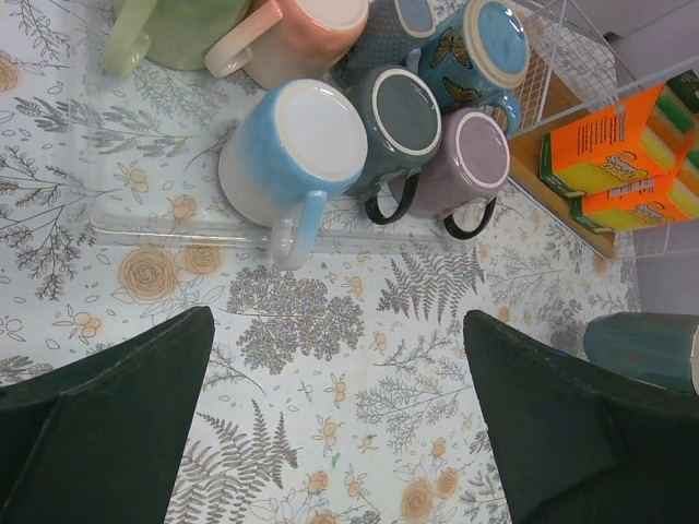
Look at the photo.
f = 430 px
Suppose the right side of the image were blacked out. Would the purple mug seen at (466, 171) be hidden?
yes

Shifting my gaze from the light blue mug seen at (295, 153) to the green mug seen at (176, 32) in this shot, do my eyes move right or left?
left

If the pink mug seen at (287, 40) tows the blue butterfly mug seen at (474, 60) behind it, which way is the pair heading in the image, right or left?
left

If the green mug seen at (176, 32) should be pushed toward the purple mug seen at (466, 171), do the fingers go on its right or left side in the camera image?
left

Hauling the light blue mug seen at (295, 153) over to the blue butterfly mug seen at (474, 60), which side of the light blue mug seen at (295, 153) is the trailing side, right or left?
left

